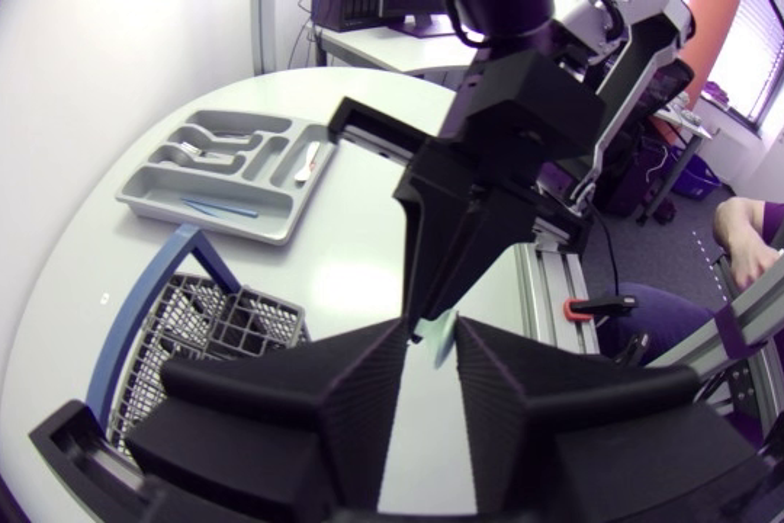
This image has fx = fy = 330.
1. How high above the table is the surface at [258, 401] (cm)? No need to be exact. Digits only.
31
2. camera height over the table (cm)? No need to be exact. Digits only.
36
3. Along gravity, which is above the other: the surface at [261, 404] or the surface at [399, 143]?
surface at [261, 404]
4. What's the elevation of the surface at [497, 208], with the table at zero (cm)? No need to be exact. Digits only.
25
